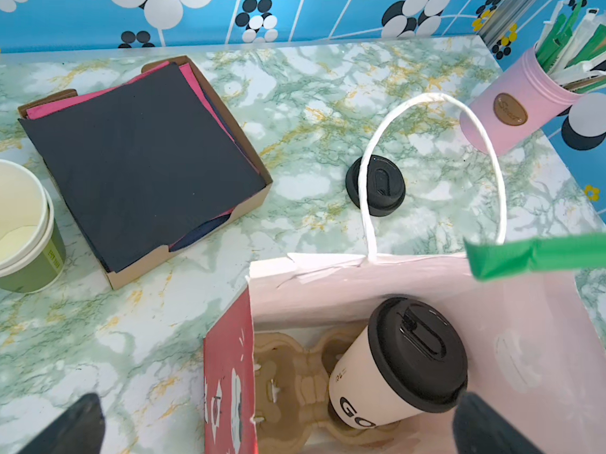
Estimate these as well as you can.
Q1. how far r the fingers from the black lid at (x=417, y=347)
In millimetres, please. Reply in plain English.
A1. That's about 208 millimeters.

